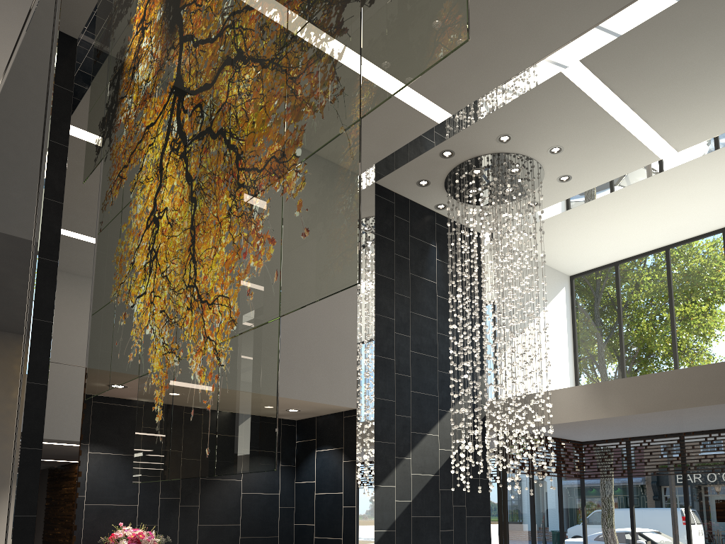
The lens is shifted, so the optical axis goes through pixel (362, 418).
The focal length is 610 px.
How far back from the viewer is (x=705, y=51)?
5.89 metres

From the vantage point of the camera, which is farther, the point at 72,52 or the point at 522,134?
the point at 522,134

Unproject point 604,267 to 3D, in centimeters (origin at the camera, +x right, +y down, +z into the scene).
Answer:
(433, -271, 1094)

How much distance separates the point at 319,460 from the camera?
26.4 ft

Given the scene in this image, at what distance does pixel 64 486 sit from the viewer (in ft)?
17.3

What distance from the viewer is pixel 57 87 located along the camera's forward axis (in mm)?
5613

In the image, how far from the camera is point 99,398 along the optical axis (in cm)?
680

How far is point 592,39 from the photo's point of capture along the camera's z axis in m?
5.75

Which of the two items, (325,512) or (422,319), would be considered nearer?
(325,512)

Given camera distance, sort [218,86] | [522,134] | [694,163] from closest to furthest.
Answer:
1. [218,86]
2. [522,134]
3. [694,163]

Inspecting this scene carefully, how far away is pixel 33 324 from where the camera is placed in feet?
17.2

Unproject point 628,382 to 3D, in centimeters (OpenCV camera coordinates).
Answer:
(349, -48, 802)

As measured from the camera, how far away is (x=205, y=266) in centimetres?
278

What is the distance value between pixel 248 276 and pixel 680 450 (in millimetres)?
9080

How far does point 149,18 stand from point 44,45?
303cm

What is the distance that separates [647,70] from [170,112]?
5171 millimetres

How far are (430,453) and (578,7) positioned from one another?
5169 millimetres

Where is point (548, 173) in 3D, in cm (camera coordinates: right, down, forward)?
(244, -322, 802)

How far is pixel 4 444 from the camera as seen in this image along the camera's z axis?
118cm

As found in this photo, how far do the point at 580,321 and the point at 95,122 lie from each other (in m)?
9.02

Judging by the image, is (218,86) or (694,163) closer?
(218,86)

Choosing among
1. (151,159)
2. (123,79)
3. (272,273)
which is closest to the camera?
(272,273)

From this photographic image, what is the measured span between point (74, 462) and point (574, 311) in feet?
29.8
